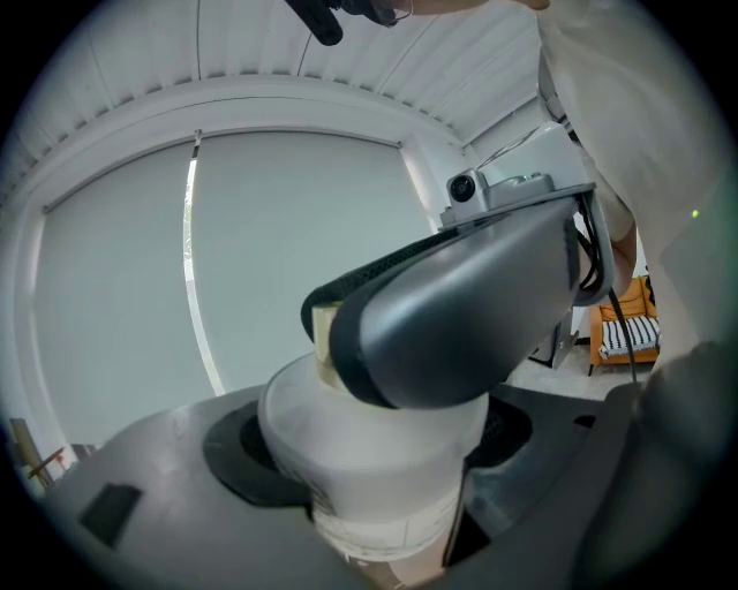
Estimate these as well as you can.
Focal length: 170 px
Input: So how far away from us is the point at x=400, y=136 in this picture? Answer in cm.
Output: Approximately 143.7cm
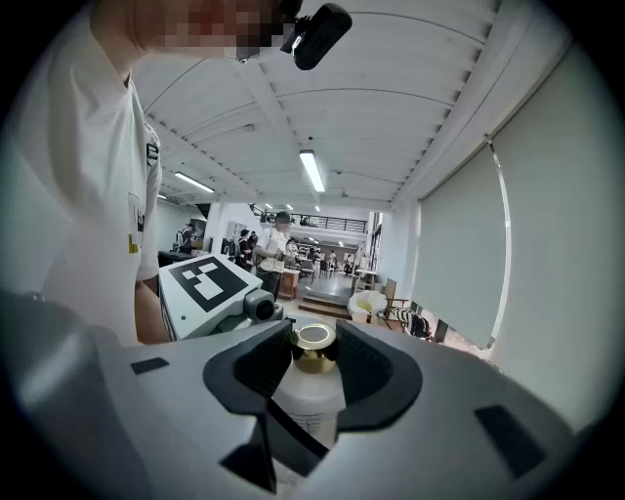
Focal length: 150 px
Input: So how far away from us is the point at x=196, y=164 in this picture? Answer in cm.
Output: Approximately 265.3cm
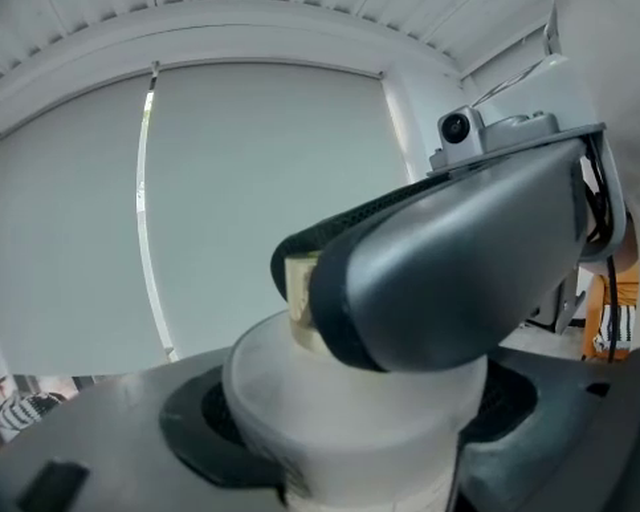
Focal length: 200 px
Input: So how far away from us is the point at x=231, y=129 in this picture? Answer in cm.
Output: Approximately 107.2cm
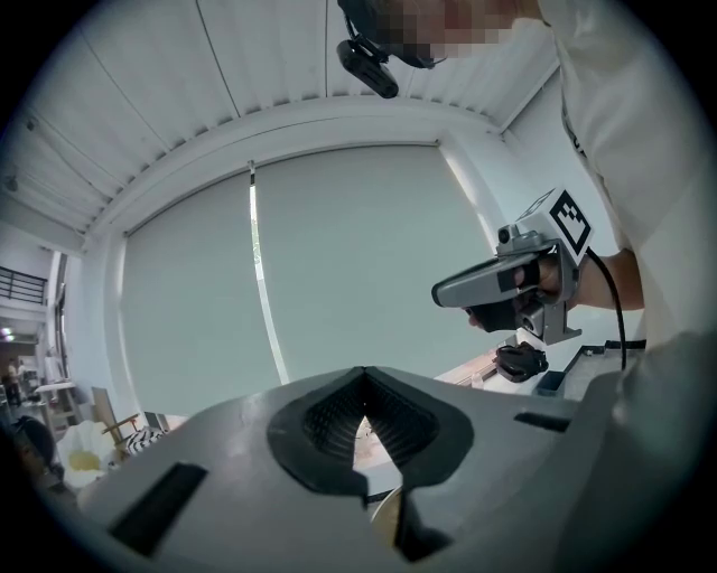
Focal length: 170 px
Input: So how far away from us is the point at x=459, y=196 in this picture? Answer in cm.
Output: Approximately 129.7cm
